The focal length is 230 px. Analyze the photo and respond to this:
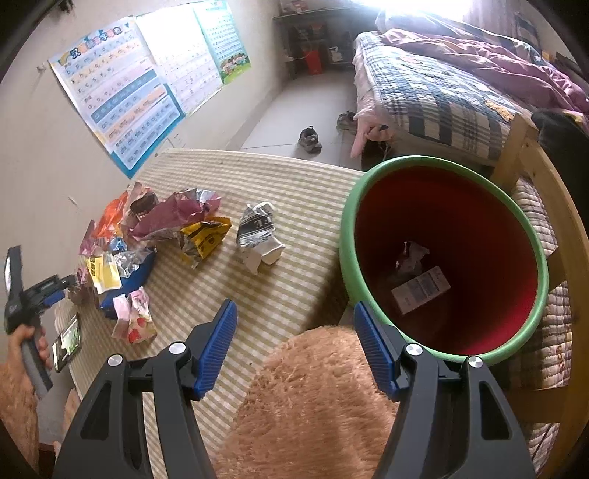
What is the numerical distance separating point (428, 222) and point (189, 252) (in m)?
0.346

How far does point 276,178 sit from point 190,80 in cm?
92.1

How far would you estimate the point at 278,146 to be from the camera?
113.7 cm

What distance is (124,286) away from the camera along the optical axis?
0.767 ft

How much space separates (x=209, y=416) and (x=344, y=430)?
143 millimetres

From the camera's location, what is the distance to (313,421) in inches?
4.20

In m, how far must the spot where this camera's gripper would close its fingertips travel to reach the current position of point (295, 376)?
0.051

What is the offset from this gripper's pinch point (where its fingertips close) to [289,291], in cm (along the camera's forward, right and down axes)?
(9.0, -0.7, 0.5)

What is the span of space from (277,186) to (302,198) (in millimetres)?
47

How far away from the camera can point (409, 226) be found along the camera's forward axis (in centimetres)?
33.1

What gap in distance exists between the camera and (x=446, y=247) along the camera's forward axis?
331mm

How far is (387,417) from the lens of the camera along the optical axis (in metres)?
0.103

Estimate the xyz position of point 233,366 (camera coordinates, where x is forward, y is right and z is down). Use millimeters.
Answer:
(190, -60, 113)

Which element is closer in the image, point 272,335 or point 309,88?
point 272,335

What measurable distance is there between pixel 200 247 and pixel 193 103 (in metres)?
0.946

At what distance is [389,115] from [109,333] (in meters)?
0.561

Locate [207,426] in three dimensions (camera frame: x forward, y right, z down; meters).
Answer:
(0.159, -0.087, 0.175)

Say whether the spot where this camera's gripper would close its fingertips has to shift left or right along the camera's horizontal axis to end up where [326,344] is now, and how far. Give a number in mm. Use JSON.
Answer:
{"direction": "right", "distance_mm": 22}

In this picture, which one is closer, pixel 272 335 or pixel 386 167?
pixel 272 335

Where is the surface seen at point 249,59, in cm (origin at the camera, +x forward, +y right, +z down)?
(111.5, -31.4, -127.8)

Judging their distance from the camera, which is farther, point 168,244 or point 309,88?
point 309,88

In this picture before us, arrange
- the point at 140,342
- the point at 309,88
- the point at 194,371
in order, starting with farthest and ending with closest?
the point at 309,88
the point at 140,342
the point at 194,371

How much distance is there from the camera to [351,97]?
131.7 centimetres

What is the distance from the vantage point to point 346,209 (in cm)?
21.3

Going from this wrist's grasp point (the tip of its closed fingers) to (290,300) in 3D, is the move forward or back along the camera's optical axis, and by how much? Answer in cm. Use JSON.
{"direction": "forward", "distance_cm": 8.5}

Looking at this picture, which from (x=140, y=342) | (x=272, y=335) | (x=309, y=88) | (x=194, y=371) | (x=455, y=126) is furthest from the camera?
(x=309, y=88)

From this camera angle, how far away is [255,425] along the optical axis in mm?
117
